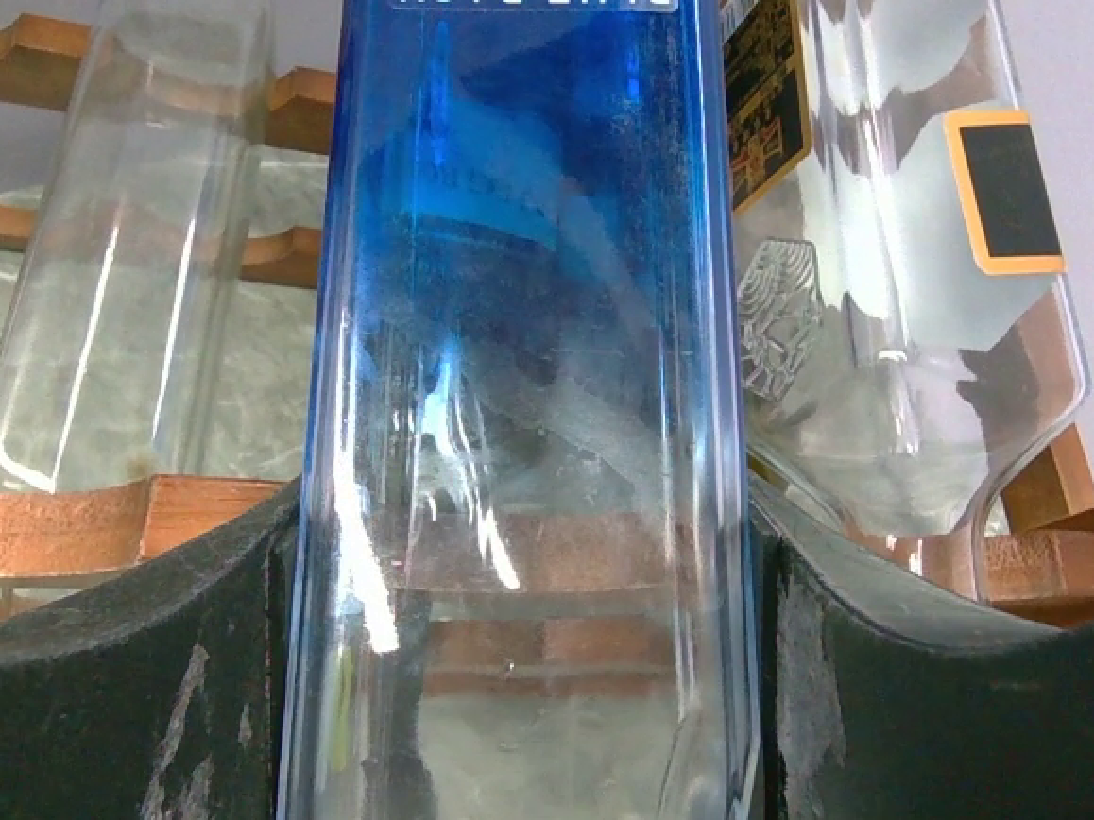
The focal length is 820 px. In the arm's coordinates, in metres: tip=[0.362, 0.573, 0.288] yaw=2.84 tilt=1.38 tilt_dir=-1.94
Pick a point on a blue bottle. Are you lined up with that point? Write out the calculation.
Blue bottle: at (522, 537)
Going straight down, the gripper lands at: (542, 477)
Gap right in the image ≈ -0.012 m
Gap up in the image ≈ -0.023 m
Image right, in the arm's axes = (cos(yaw), sin(yaw)) = (cos(2.84), sin(2.84)) = (-0.955, 0.297)
Image up, in the arm's axes = (-sin(yaw), cos(yaw)) = (-0.297, -0.955)
Move = gap right × image right + gap up × image up = -0.012 × (-0.955, 0.297) + (-0.023) × (-0.297, -0.955) = (0.018, 0.018) m
Goal = tip + move = (0.362, 0.573) + (0.018, 0.018) = (0.380, 0.591) m
Length of the move = √(0.018² + 0.018²) = 0.025 m
Lined up (within 0.02 m)? 0.025 ≥ 0.02, so no
